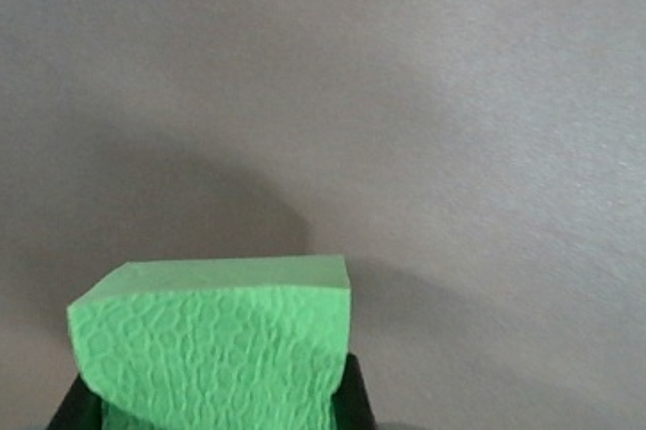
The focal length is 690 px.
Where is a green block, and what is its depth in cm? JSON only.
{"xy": [211, 361], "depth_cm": 13.3}
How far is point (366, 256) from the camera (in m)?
0.213
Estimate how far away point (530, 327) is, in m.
0.209
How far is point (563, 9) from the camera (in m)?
0.197
